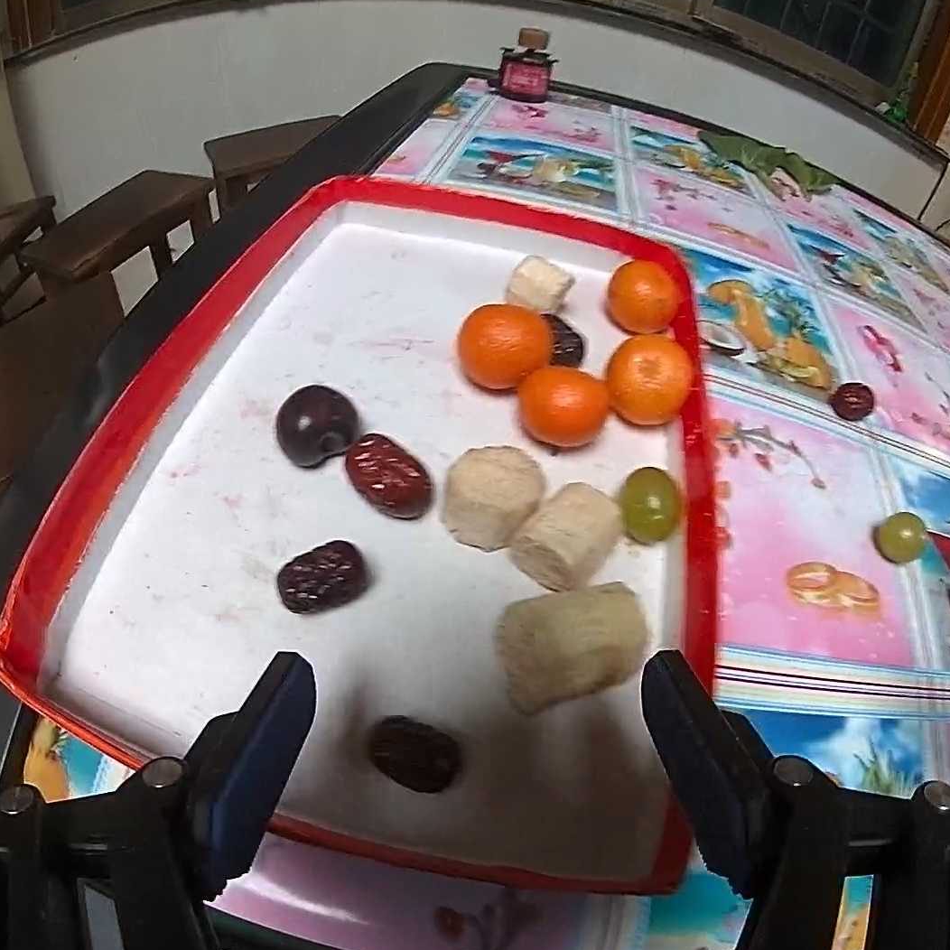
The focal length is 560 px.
<question>If air were blown at the dark plum from the outside inward toward the photo's middle, which way would the dark plum be pushed, left or right?
a) right
b) left</question>
<answer>a</answer>
<question>If rows were numbered upward starting from the bottom edge, which of the dark plum or the red date would be in a higher-numbered row?
a) the dark plum
b) the red date</question>
<answer>a</answer>
<question>To back away from the dark plum, should the gripper move toward the left or right side of the image?
a) right
b) left</question>
<answer>a</answer>
<question>If a printer prints this photo starting from its top edge, which of the dark plum or the red date gets printed first?
a) the dark plum
b) the red date</question>
<answer>a</answer>
<question>If you nudge a selection box from the green grape at (648, 506) to the red date on this image using arrow keys, do you press right or left?
a) left
b) right</question>
<answer>a</answer>
